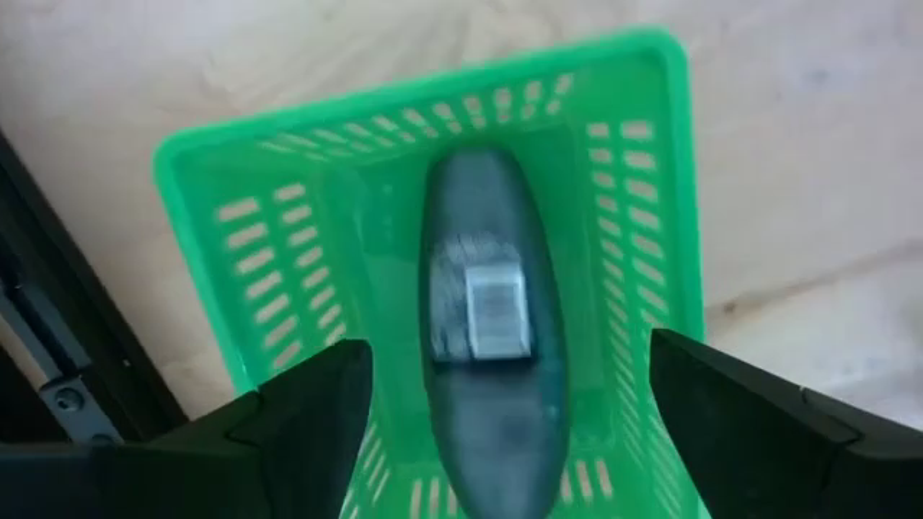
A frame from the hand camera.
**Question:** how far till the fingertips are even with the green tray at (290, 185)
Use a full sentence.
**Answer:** Counting only the direction the gripper points, the green tray at (290, 185) is ahead of the jaw tips by 5.6cm.

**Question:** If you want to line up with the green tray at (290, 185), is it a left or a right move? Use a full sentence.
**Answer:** With the gripper as reference, the green tray at (290, 185) sits to the left.

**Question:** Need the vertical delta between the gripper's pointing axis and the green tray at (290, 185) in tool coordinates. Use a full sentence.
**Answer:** In the wrist view, the vertical jog that puts the tool tip in line with the green tray at (290, 185) is 2.7cm up.

